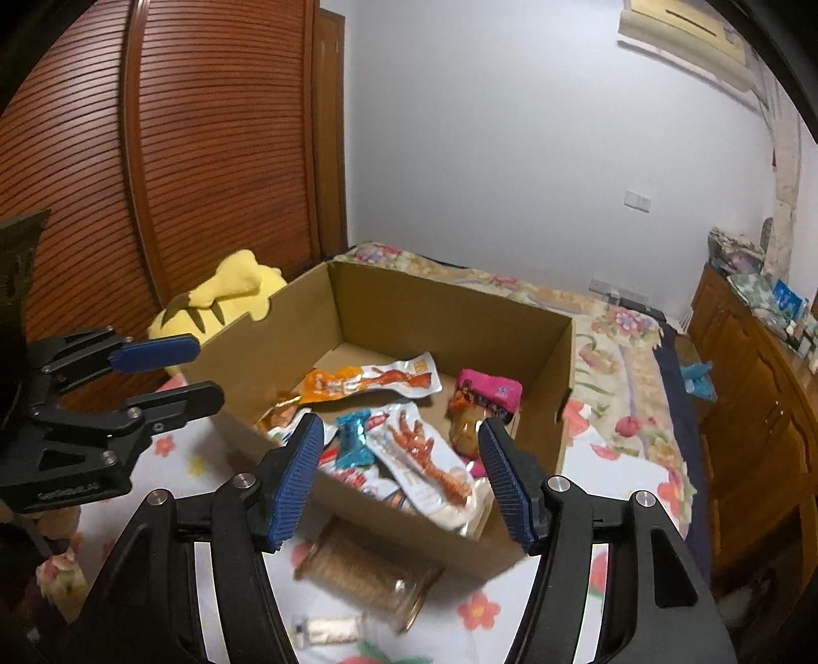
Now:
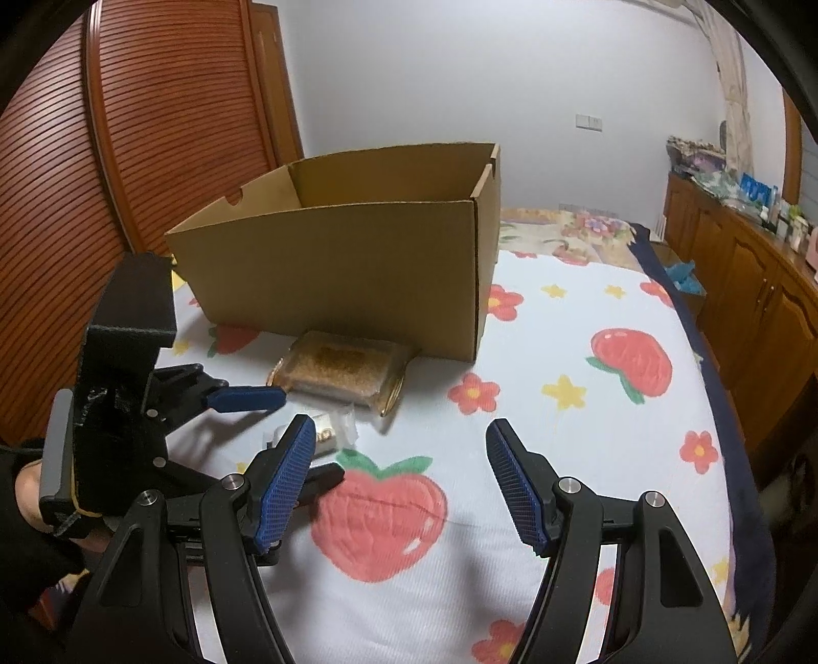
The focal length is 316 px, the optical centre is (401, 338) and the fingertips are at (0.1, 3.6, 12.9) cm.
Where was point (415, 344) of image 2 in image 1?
[440, 565]
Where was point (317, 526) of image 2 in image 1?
out of view
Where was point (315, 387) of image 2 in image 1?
[342, 589]
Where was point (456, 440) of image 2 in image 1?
[456, 648]
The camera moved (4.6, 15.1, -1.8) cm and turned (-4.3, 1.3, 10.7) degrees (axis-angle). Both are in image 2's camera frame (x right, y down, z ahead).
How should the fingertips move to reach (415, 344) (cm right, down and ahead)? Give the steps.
In image 1: (440, 565)
Lens distortion: too large to triangulate
Estimated depth ≈ 23.1 cm
Right of the camera = (x − centre x) × depth ÷ focal length = (415 − 401) × 23.1 ÷ 316 = 1.0 cm
Down from the camera = (y − centre y) × depth ÷ focal length = (344 − 338) × 23.1 ÷ 316 = 0.4 cm
From the fingertips = (right, down, depth) − fingertips = (1.0, 0.4, 23.1) − (0.1, 3.6, 12.9) = (0.9, -3.2, 10.2) cm
Is that point where the fingertips would close? no
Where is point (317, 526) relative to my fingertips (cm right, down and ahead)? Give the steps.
In image 1: out of view, so can't triangulate
Estimated depth ≈ 15.1 cm
Right of the camera ≈ -4.7 cm
Down from the camera ≈ 10.7 cm
From the fingertips = (right, down, depth) − fingertips = (-4.7, 10.7, 15.1) − (0.1, 3.6, 12.9) = (-4.8, 7.1, 2.2) cm
Is that point where the fingertips would close? no
